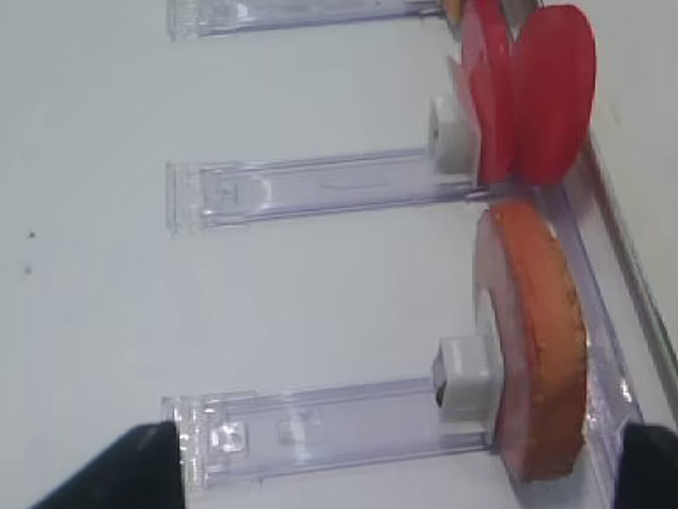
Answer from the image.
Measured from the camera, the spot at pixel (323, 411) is 35.3 centimetres away.
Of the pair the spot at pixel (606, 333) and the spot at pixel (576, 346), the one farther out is the spot at pixel (606, 333).
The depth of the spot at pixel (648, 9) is 47.2 centimetres.
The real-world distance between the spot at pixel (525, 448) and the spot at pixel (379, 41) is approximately 27.2 centimetres.
